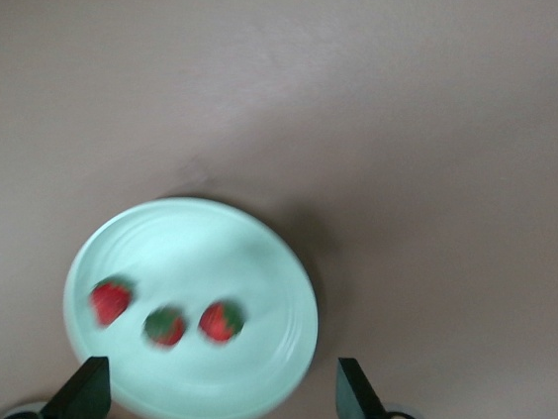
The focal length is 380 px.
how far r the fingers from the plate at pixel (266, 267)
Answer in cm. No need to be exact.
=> 14
